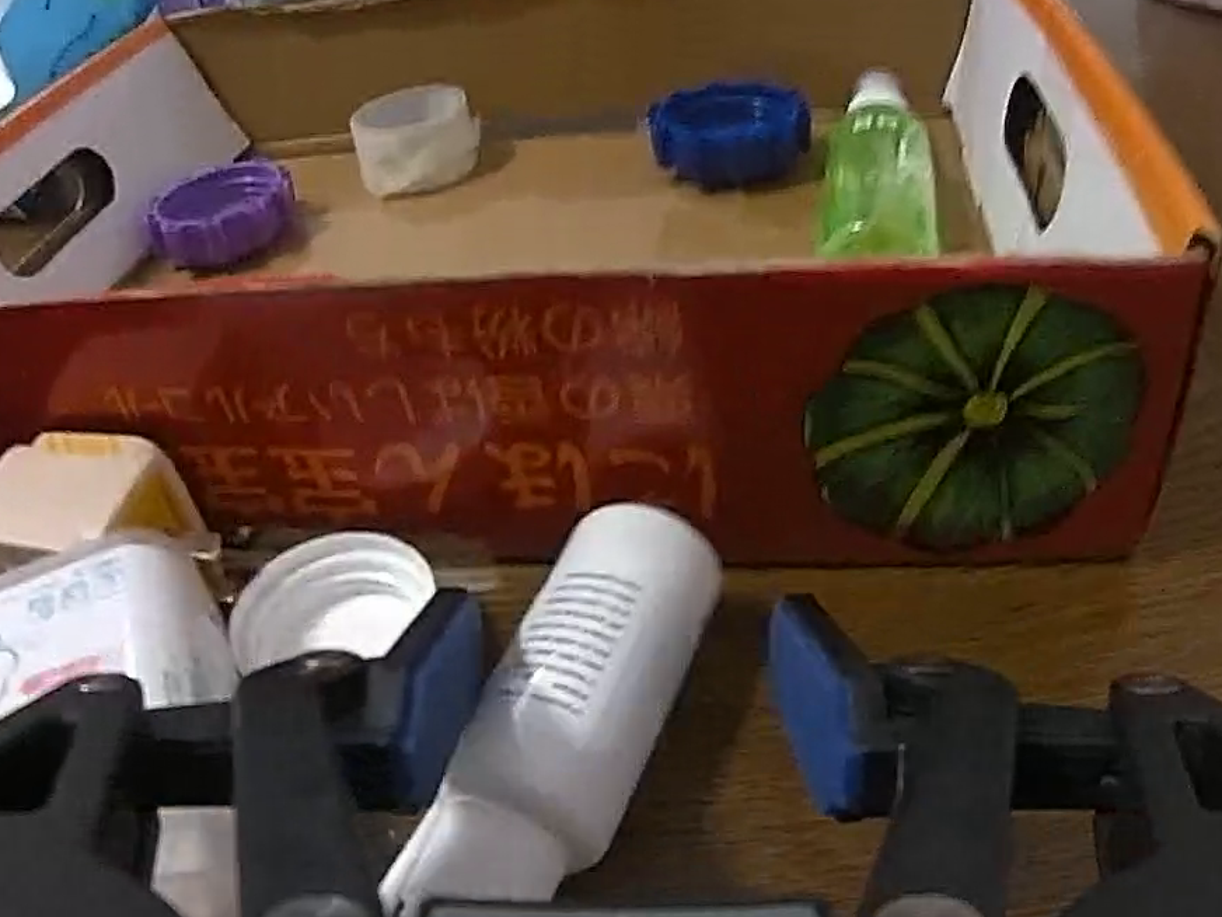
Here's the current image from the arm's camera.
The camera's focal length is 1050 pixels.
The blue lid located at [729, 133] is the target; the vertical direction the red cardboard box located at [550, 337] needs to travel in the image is up.
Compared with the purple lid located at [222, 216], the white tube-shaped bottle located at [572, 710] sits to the right in the photo.
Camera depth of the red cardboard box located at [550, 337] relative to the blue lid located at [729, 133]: closer.
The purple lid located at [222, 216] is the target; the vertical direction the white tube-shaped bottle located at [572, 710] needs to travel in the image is up.
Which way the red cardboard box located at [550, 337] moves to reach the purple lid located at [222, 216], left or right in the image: left.
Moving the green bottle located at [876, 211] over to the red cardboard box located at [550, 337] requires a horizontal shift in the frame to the left.
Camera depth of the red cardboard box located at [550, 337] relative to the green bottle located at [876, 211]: closer.
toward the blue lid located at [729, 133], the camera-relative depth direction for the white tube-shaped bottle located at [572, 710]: farther
